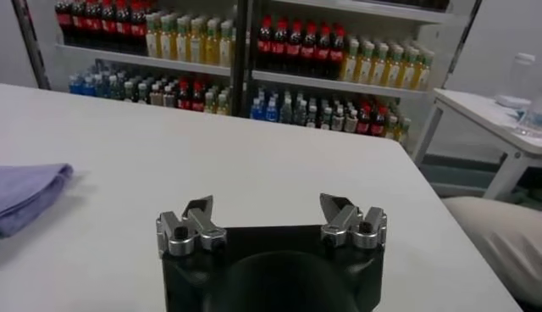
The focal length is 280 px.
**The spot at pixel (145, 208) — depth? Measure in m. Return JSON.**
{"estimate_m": 0.387}

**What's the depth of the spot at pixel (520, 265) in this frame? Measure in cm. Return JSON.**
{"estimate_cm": 60.6}

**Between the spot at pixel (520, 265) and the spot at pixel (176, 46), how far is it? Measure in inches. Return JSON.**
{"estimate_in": 59.5}

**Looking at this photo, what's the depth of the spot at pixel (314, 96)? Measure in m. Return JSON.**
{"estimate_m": 1.670}

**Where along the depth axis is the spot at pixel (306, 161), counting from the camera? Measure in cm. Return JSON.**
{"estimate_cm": 55.0}

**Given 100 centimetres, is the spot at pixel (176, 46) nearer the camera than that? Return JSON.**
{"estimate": false}

